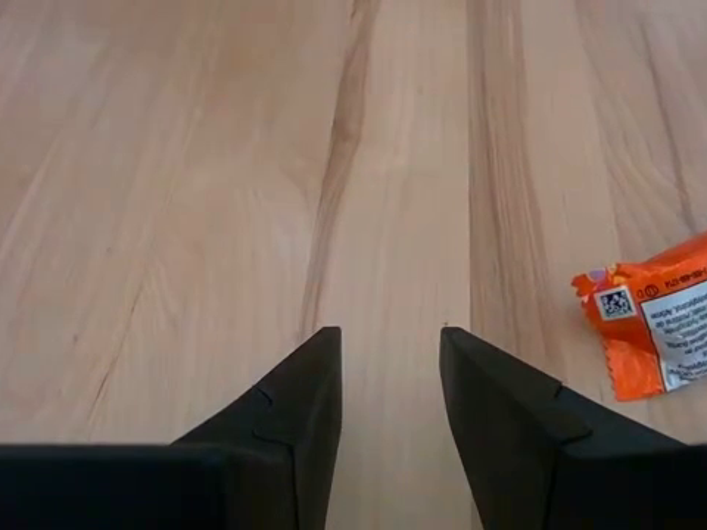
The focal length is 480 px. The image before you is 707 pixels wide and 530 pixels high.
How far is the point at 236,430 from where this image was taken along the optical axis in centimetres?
6.1

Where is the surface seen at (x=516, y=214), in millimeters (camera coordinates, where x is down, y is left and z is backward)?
(-16, -52, -153)

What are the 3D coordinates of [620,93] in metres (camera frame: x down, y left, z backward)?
(-0.065, -0.102, -0.182)

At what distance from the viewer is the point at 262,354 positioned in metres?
0.128

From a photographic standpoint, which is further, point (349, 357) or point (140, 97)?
point (140, 97)

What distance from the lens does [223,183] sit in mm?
154

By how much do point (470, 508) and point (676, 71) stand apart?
0.606 feet

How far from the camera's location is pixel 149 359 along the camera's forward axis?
126 millimetres

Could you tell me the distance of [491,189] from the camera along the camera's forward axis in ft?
0.518

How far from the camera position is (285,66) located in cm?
18.2

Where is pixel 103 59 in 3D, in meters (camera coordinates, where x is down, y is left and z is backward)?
(-0.078, 0.095, -0.180)

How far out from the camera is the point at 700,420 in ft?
0.406

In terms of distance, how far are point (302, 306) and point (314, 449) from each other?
0.062 metres

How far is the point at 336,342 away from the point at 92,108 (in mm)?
130

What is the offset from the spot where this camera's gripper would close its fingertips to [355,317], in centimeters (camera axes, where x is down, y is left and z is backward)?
(-0.6, 0.9, -2.5)

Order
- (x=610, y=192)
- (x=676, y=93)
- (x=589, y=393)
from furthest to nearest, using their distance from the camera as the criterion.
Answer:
(x=676, y=93)
(x=610, y=192)
(x=589, y=393)

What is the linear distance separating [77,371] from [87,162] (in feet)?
0.235

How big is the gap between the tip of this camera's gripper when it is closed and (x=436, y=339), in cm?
2.6

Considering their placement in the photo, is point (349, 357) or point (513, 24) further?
point (513, 24)

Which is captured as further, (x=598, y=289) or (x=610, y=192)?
(x=610, y=192)

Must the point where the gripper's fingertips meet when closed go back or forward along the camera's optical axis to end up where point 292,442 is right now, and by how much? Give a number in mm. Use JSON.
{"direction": "back", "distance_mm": 48}

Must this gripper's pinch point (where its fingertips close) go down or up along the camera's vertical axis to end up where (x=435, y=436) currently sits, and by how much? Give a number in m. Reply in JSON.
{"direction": "down", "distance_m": 0.023}

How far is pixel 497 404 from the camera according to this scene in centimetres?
7.5

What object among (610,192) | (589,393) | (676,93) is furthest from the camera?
(676,93)

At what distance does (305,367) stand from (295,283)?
58 mm

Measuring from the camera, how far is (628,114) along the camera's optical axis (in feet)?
0.580

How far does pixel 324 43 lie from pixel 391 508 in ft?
0.546
